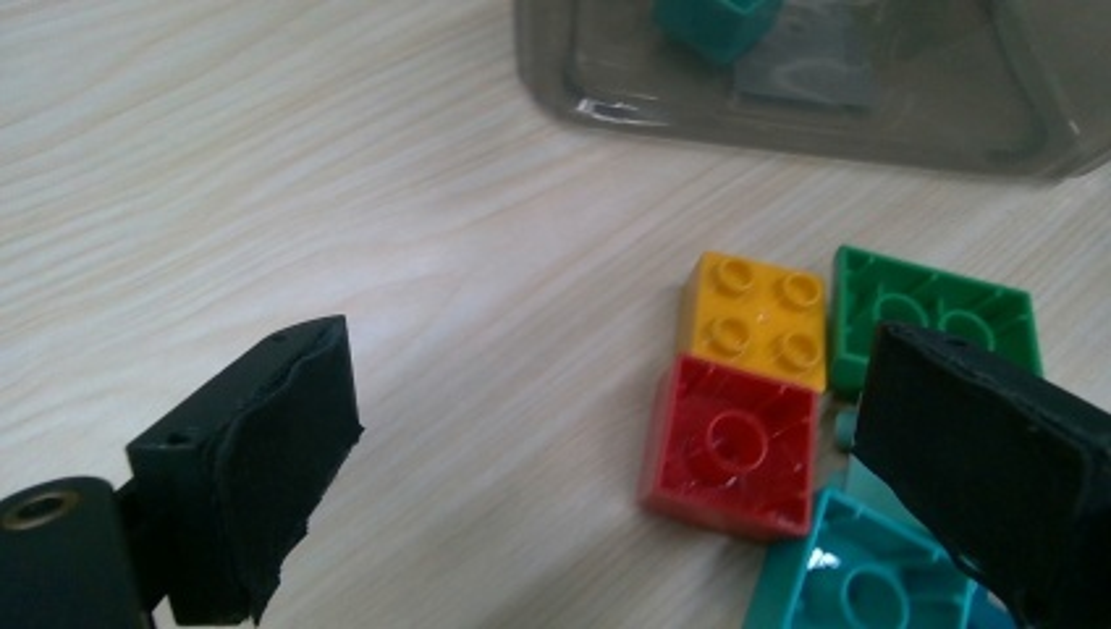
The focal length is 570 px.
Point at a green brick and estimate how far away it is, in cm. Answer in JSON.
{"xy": [918, 307], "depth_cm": 13.8}
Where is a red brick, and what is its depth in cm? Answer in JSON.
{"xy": [727, 444], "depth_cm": 12.5}
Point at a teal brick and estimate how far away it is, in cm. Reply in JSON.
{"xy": [850, 583], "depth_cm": 11.2}
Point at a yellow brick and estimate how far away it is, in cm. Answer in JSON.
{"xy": [761, 321], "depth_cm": 13.6}
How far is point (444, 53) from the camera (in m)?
0.194
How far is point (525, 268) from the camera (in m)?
0.160
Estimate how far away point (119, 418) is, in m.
0.133
